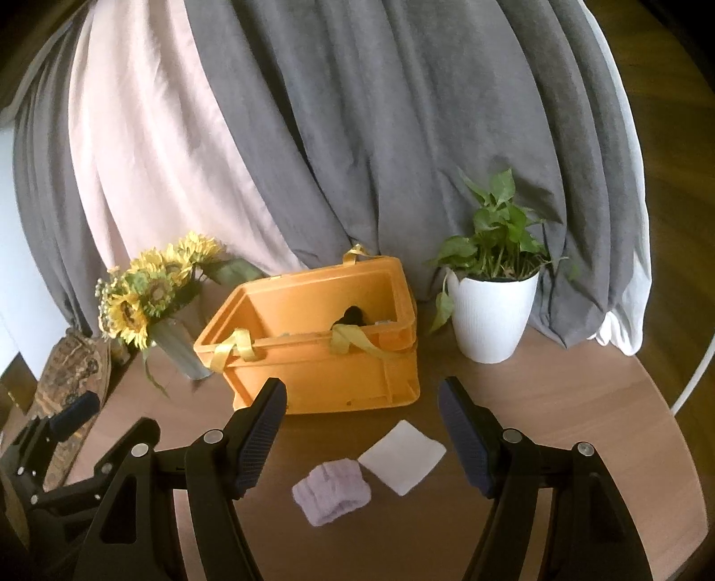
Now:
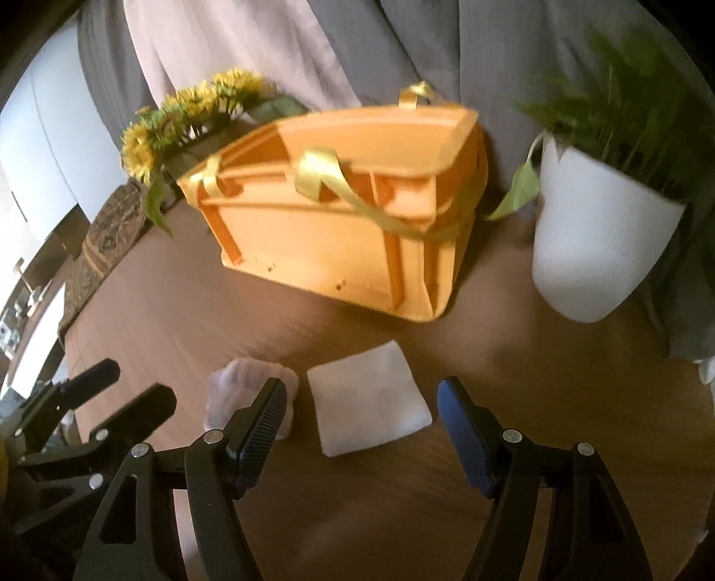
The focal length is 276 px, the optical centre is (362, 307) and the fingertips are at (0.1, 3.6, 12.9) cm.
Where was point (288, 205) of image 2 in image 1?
[310, 361]
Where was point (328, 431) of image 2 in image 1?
[392, 482]
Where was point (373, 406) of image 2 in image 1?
[409, 458]
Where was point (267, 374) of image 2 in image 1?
[347, 466]
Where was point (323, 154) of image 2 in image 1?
[350, 326]
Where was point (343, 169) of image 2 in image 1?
[365, 334]
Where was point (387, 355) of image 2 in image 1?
[402, 429]
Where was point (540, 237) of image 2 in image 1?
[458, 327]
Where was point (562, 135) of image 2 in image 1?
[461, 272]
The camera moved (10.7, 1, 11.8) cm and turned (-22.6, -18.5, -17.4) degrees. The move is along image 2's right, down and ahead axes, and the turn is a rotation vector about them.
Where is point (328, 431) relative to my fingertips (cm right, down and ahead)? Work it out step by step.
Same point in image 1: (392, 482)
Lens distortion: large, but it mostly cancels out here
Corrected for the turn = (392, 482) rotated by (22.6, 18.5, 17.4) degrees = (441, 374)
Shift in x = 441 - 328 = 113 px
Pixels from centre = 441 - 362 = 79 px
Depth = (focal length * move right - pixels from centre * move ahead) / shift = (276 * 10.7 - 79 * 11.8) / 113 = (2953.2 - 932.2) / 113 = 2021 / 113 = 17.9 cm
Right of the camera: about -2.4 cm
Down from the camera: about 8.6 cm
From the fingertips = (right, down, depth) - fingertips = (-2.4, 8.6, 17.9) - (0.1, 3.6, 12.9) = (-2.5, 5.0, 5.0) cm
If I closed now, would that point be between the fingertips? no
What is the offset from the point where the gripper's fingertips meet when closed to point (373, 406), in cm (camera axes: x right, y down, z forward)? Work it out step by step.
Same point in image 1: (409, 458)
Lens distortion: large, but it mostly cancels out here
Corrected for the turn = (409, 458) rotated by (22.6, 18.5, 17.4) degrees = (464, 363)
Shift in x = 464 - 373 = 91 px
Pixels from centre = 464 - 362 = 102 px
Depth = (focal length * move right - pixels from centre * move ahead) / shift = (276 * 10.7 - 102 * 11.8) / 91 = (2953.2 - 1203.6) / 91 = 1749.6 / 91 = 19.2 cm
Right of the camera: about 0.8 cm
Down from the camera: about 7.1 cm
From the fingertips = (right, down, depth) - fingertips = (0.8, 7.1, 19.2) - (0.1, 3.6, 12.9) = (0.7, 3.5, 6.3) cm
If I closed now, would that point be between the fingertips? no
